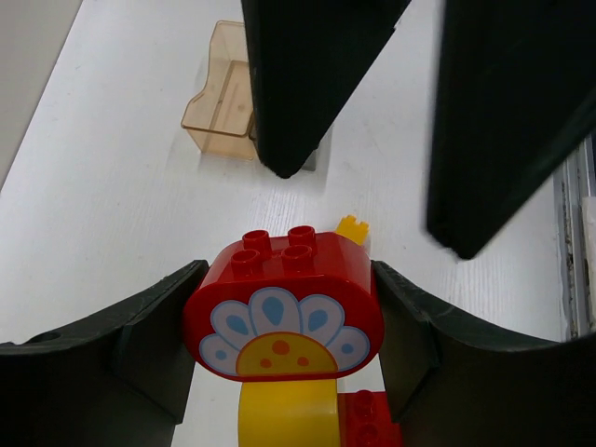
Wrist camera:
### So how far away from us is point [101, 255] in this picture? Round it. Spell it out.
Forty-four centimetres.

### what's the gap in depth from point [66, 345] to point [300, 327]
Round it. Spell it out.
Four centimetres.

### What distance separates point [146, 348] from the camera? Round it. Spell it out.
Nine centimetres.

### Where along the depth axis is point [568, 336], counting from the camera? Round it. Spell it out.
Thirty-nine centimetres.

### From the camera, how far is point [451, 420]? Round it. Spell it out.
Seven centimetres.

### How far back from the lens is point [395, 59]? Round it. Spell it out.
Fifty-one centimetres.

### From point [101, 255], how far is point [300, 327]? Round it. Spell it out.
Forty centimetres.

